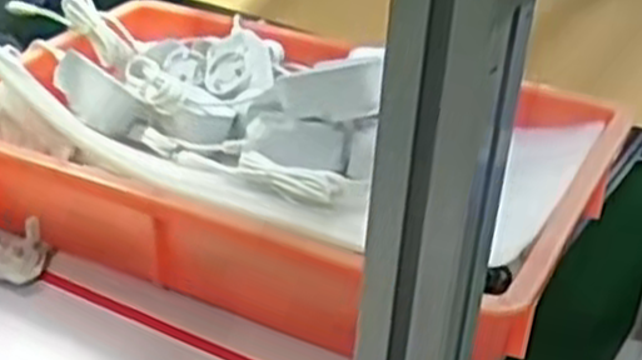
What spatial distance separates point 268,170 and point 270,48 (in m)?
0.20

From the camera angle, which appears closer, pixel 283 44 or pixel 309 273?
pixel 309 273

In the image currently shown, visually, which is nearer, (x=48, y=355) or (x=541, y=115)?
(x=48, y=355)

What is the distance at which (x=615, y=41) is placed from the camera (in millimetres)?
941

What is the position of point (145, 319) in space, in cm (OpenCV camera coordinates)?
(-10.7, 8.6, 58.9)

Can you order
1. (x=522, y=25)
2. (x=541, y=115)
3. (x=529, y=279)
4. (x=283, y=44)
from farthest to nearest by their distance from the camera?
(x=283, y=44) → (x=541, y=115) → (x=529, y=279) → (x=522, y=25)

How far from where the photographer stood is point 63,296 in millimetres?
602

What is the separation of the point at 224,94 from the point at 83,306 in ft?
0.70

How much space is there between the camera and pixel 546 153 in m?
0.73

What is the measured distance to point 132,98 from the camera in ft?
2.31

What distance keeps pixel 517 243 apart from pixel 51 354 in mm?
374

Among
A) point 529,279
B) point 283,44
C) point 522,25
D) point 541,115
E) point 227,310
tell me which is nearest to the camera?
point 522,25

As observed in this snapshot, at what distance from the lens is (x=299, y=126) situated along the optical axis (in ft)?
2.17

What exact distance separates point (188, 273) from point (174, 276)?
14 millimetres

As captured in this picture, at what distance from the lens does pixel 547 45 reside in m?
0.93

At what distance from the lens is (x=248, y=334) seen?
0.58 metres

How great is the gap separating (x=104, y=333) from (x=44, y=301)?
1.98 inches

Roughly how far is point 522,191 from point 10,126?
0.37m

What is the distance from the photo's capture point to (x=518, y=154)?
0.73 metres

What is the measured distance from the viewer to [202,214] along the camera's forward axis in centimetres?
54.9

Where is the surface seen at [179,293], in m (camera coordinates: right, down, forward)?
(-0.088, 0.070, 0.598)

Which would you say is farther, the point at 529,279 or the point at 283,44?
the point at 283,44

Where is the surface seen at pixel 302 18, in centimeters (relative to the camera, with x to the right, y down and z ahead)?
(-2.0, -16.8, 102.6)
